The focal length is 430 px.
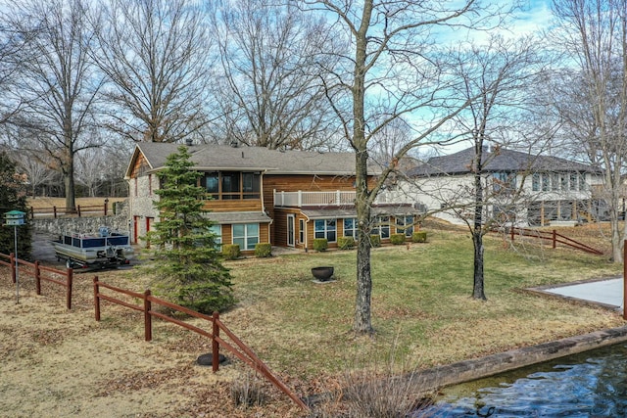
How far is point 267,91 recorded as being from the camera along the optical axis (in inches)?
1569

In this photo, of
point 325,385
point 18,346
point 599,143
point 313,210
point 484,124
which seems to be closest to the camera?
point 325,385

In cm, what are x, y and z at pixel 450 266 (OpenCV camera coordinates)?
(584, 247, 1859)

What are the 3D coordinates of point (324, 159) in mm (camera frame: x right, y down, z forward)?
(780, -3458, 30109)

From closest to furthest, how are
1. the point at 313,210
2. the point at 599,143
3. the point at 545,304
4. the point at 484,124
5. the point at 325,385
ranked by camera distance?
the point at 325,385 < the point at 484,124 < the point at 545,304 < the point at 599,143 < the point at 313,210

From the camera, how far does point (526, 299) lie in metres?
13.1

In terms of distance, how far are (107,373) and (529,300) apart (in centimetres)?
1143

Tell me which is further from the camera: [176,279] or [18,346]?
[176,279]

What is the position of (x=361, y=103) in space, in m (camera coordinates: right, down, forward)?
(1.07, -2.32, 9.55)

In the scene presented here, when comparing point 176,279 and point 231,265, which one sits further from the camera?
point 231,265

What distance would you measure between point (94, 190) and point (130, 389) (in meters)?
59.4

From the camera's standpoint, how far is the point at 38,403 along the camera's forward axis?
6406 mm

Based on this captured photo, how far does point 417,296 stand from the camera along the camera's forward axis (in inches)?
527

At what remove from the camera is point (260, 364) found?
21.1 feet

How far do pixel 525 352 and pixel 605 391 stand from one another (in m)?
1.39

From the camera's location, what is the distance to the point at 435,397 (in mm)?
7070

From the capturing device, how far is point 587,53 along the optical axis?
762 inches

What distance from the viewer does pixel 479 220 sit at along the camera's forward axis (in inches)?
476

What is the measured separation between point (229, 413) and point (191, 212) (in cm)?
654

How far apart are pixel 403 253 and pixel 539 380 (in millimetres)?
15003

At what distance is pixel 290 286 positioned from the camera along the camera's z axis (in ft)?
48.8

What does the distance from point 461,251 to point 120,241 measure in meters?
16.9
